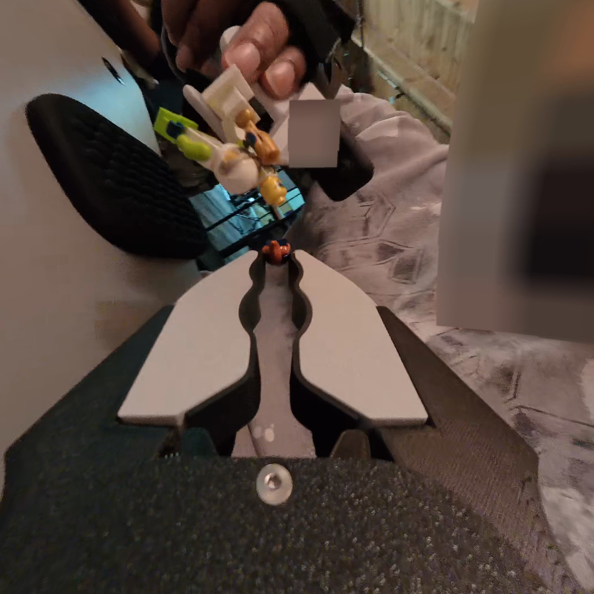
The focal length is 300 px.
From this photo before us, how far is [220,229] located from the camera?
3.195 m

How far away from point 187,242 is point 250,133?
0.187 meters

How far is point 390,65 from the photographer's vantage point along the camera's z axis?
4340 millimetres

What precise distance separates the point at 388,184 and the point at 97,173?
0.925 ft

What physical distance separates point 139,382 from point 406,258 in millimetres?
290

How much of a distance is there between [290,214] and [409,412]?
190.2cm

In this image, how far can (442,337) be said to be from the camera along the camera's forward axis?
0.276 metres

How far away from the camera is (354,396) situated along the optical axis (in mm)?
70

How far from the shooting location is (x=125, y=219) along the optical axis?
0.631ft

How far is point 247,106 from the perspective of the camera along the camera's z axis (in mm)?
102

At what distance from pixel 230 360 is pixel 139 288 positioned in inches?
6.11

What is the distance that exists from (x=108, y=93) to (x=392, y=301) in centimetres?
38.5

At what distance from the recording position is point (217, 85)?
9.8 centimetres

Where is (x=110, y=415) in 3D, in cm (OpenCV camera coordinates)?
(-3.9, 2.4, 6.2)

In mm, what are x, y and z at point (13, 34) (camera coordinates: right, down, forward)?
(-212, -196, 200)

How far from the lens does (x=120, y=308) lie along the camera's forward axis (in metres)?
0.172

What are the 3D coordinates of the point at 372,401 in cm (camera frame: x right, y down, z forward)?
(1.6, 2.3, 7.0)

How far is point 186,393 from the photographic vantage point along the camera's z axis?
6.8cm
